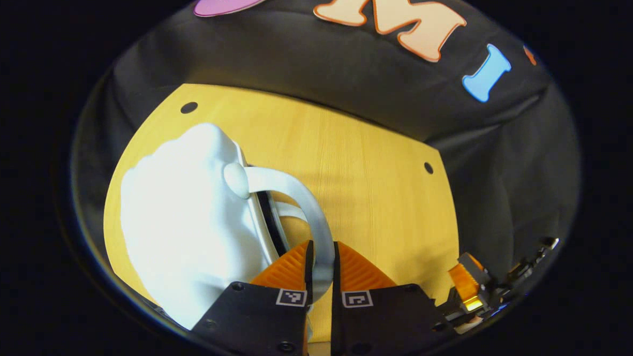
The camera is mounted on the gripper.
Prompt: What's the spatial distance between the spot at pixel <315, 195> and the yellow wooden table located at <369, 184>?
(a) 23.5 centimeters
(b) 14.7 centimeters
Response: b

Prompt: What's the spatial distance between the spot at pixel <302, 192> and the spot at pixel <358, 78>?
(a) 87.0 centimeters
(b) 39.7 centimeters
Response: b

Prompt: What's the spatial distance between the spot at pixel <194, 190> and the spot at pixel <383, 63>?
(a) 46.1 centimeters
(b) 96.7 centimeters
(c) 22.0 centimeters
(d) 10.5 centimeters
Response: a

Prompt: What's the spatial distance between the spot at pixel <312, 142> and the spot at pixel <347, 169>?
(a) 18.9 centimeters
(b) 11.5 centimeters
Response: b

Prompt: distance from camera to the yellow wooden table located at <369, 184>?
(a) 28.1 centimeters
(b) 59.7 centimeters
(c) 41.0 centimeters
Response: c

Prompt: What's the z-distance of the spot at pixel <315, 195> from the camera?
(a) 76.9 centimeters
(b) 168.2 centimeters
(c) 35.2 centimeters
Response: c

